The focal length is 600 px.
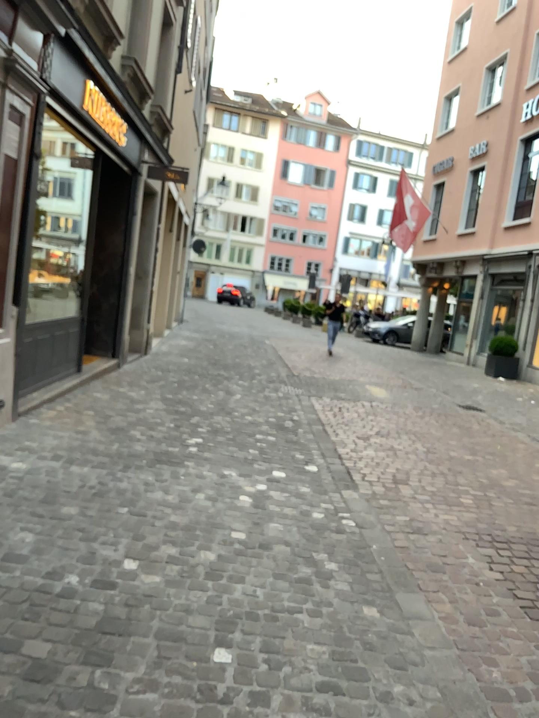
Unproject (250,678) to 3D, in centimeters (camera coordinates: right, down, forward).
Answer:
(-7, 114, 211)

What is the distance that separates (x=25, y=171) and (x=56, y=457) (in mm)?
2155

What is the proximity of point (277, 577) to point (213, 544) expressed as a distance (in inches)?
17.1

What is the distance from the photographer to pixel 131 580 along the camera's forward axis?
2.65m

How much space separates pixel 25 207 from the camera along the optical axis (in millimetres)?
4621

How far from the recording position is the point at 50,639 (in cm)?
215

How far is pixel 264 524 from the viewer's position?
356 centimetres

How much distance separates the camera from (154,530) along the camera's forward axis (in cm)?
322

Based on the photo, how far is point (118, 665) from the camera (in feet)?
6.77

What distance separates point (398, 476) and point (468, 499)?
1.92 feet

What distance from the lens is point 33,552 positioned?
274cm

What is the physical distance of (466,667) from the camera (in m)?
2.39

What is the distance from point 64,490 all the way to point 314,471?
6.77ft

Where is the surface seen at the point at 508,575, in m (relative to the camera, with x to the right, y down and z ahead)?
(1.30, 1.22, 3.28)

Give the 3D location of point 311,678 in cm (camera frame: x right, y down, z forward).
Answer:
(15, 117, 216)

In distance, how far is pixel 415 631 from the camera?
2605mm
